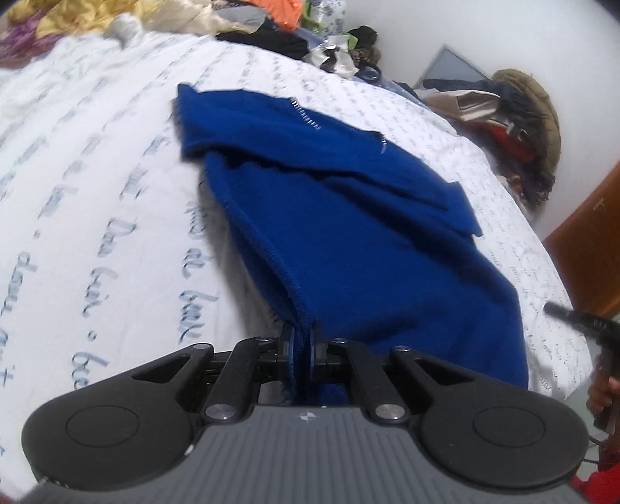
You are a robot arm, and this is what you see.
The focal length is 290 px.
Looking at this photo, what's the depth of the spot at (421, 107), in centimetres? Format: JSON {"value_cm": 90.8}
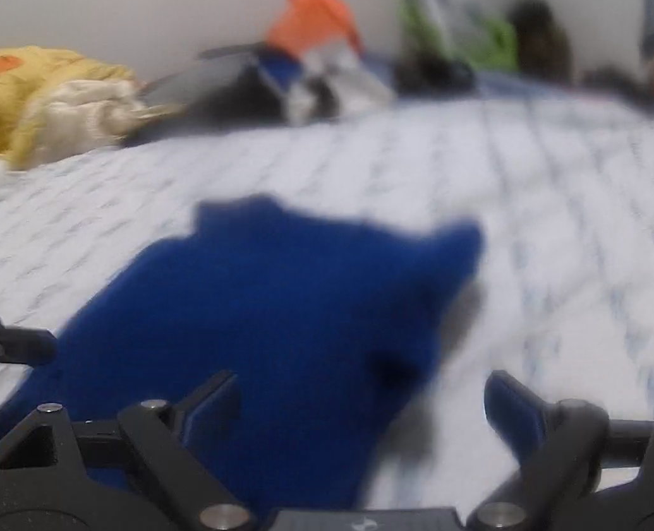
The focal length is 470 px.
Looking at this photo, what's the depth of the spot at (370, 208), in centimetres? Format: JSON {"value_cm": 42.6}
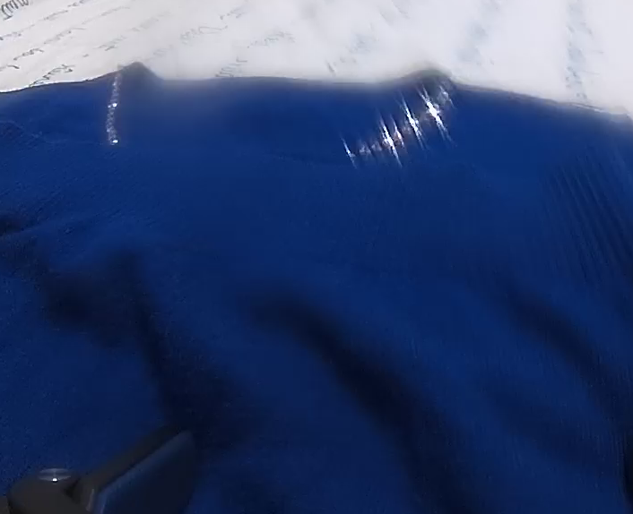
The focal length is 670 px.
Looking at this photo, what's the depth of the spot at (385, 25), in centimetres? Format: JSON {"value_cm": 44.5}
